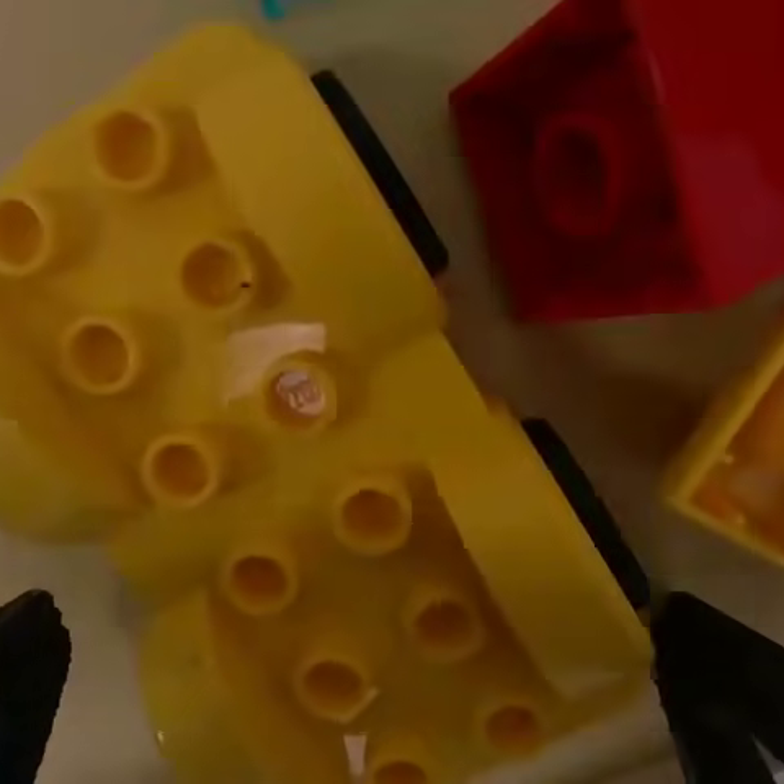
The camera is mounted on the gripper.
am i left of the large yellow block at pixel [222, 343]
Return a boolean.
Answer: false
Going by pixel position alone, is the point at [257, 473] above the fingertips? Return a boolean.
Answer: true
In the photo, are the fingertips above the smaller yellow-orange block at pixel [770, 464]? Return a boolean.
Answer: false
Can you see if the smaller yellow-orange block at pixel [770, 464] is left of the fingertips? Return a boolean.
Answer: false
